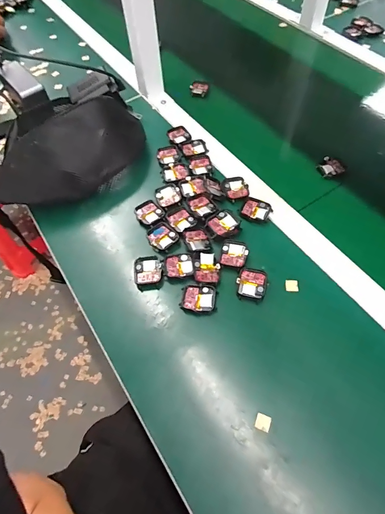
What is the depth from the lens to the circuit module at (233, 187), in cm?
52.9
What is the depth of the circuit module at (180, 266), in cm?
45.9
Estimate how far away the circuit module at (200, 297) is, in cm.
43.8
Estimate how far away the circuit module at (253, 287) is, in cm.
44.1
